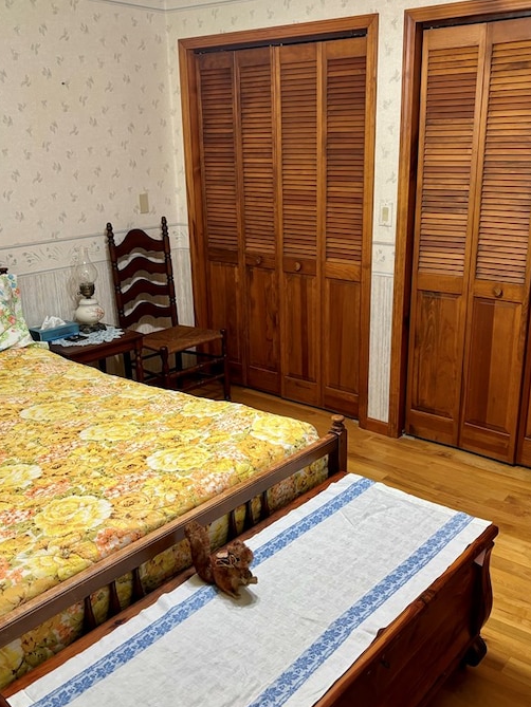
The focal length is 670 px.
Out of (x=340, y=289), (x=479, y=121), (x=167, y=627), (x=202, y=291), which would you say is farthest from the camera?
(x=202, y=291)

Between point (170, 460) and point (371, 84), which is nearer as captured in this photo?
point (170, 460)

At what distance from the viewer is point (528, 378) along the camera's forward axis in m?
3.19

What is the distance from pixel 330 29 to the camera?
11.2 ft

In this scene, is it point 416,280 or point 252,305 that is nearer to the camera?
point 416,280

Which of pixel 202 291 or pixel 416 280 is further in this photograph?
pixel 202 291

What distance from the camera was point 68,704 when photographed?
1.37 m

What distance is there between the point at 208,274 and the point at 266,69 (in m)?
1.32

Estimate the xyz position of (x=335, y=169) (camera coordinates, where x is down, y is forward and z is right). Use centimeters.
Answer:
(-99, 362, 38)

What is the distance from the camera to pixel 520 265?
3.08 meters

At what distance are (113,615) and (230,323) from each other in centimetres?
287

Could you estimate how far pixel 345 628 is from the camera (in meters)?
1.55

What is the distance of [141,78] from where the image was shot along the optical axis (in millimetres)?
4018

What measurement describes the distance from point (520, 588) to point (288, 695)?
140 cm

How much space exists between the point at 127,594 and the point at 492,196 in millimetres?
2383

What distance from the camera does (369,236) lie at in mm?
3534

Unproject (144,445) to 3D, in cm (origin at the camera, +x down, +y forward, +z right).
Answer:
(30, 221, -39)

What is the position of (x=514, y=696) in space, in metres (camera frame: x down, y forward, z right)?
(1.02, 1.98, 0.74)

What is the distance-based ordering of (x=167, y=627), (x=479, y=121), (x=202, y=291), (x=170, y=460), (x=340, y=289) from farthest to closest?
(x=202, y=291) → (x=340, y=289) → (x=479, y=121) → (x=170, y=460) → (x=167, y=627)

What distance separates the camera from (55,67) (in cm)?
356

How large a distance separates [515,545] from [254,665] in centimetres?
161

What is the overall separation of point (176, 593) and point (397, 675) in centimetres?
57

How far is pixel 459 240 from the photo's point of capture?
326cm
